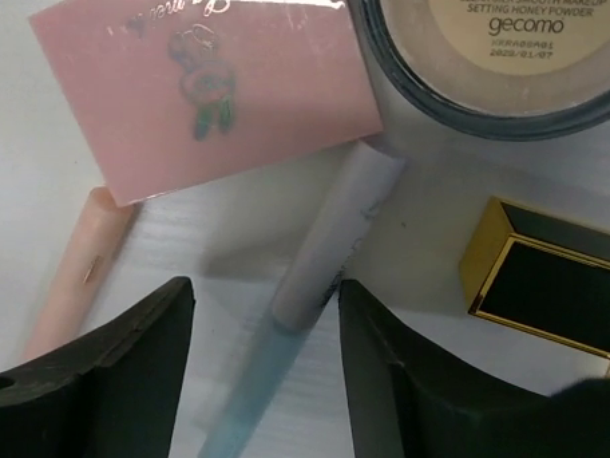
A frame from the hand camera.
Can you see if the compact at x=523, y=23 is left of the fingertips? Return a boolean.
False

